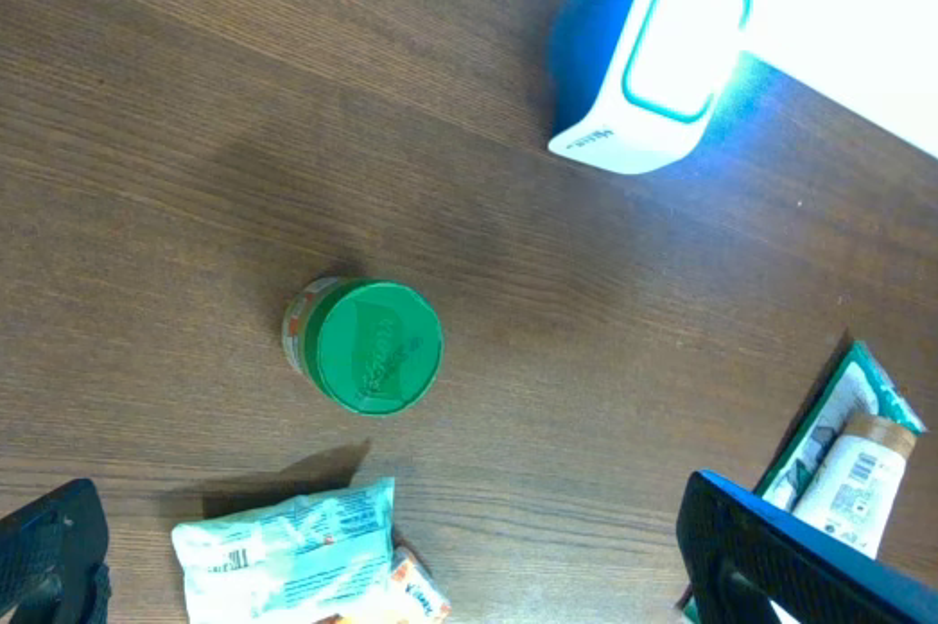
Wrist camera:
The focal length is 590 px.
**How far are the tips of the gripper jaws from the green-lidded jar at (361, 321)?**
7.2 in

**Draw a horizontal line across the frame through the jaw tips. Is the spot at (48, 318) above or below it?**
above

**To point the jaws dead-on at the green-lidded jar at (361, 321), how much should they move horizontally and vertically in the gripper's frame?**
0.6 in to the left / 2.3 in down

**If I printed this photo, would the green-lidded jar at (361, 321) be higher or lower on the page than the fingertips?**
higher

